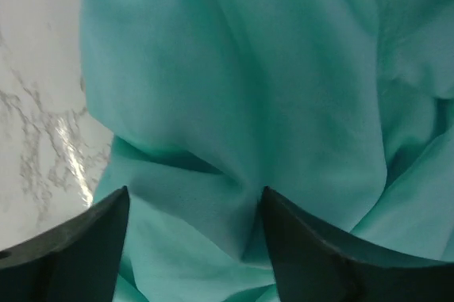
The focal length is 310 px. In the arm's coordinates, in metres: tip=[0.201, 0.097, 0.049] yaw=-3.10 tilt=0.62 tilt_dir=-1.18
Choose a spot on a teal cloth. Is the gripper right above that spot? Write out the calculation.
Teal cloth: at (298, 78)
Where the gripper would land: (194, 196)
Error right in the picture ≈ 0.043 m
Error up in the picture ≈ 0.055 m
Picture right, in the arm's axes = (cos(yaw), sin(yaw)) = (cos(-3.10), sin(-3.10)) = (-0.999, -0.042)
Picture up, in the arm's axes = (-sin(yaw), cos(yaw)) = (0.042, -0.999)
Move = error right * picture right + error up * picture up = 0.043 * (-0.999, -0.042) + 0.055 * (0.042, -0.999) = (-0.041, -0.057) m
Target = tip + move = (0.201, 0.097) + (-0.041, -0.057) = (0.160, 0.040) m
Length of the move = sqrt((-0.041)^2 + (-0.057)^2) = 0.070 m
Lined up (within 0.02 m)? 0.070 >= 0.02, so no
